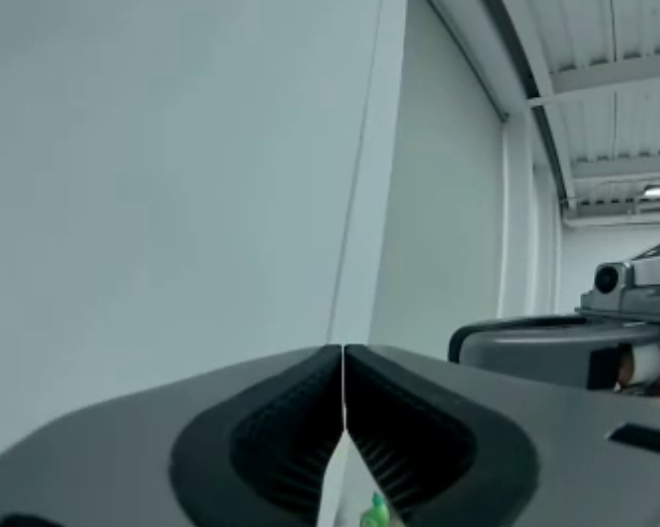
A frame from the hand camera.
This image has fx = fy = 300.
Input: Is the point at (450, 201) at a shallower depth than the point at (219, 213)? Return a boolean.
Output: false
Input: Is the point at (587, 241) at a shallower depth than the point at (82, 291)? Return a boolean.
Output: false
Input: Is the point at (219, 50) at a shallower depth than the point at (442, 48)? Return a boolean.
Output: true
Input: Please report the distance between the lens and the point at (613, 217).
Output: 3498 millimeters
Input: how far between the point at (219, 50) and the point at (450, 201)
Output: 1040 millimeters
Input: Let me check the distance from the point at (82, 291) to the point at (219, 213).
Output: 157 millimeters
